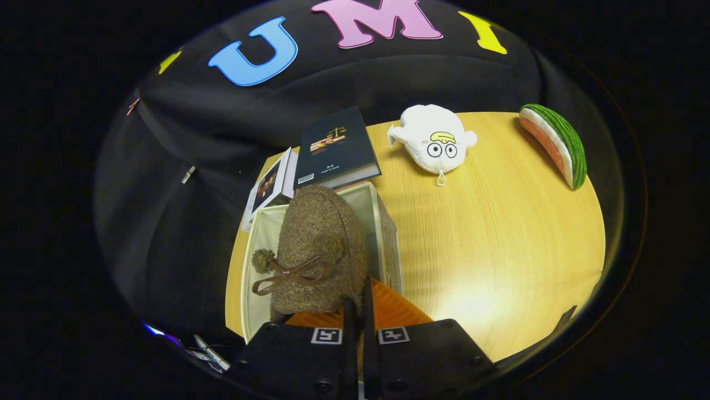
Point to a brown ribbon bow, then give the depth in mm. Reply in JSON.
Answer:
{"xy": [292, 275], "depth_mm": 107}

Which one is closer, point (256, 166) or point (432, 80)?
point (432, 80)

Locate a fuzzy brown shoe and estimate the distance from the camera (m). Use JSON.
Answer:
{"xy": [321, 250], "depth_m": 0.120}

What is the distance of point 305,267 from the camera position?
0.111 m

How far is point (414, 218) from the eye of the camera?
350mm

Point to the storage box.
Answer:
(383, 222)

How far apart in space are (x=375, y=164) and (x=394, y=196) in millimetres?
117

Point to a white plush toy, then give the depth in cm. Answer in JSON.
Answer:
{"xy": [435, 139], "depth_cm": 31.3}

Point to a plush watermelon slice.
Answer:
[557, 141]

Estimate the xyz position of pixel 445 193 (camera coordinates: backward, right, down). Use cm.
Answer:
(-35.2, 17.8, -3.3)

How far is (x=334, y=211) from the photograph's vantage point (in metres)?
0.142

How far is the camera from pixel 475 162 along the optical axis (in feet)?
1.189

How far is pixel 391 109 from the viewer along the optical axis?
575 mm

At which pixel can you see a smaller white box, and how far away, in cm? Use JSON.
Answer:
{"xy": [272, 186], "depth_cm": 40.9}

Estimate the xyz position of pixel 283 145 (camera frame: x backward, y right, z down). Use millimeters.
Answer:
(-706, -338, -308)

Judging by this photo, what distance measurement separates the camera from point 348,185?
1.101ft

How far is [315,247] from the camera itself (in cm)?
12.1

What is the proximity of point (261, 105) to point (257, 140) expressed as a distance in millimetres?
196

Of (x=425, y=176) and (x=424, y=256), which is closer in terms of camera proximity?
(x=424, y=256)

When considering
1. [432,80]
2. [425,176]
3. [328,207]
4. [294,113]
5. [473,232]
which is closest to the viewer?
[328,207]

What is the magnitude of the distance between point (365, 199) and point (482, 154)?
36.6 cm

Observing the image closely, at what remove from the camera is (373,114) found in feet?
1.955

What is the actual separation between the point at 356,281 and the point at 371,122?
67.0 cm
